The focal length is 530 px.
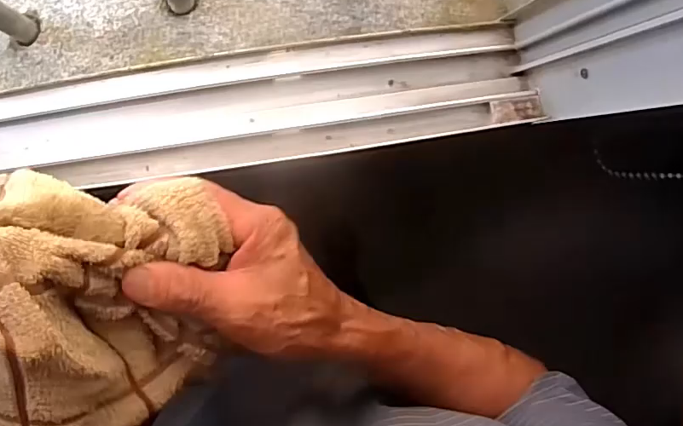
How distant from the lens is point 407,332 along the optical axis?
1.052 ft

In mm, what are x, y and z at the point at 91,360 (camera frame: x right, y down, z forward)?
(-112, 71, 216)

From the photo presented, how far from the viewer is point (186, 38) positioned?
15.24 inches

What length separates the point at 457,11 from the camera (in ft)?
1.381

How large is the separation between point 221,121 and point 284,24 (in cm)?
10.5

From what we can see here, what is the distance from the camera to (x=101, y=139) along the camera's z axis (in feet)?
1.114

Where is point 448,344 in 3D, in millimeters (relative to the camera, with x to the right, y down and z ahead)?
(71, 88, 338)

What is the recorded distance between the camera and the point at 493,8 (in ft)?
1.397

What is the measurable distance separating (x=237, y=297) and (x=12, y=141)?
8.79 inches

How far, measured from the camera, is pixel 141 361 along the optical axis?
264 mm

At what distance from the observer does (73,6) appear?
1.205 ft

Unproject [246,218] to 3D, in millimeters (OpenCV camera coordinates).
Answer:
(-49, 3, 271)

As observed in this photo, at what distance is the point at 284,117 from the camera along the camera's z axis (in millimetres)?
362

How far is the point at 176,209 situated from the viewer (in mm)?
252
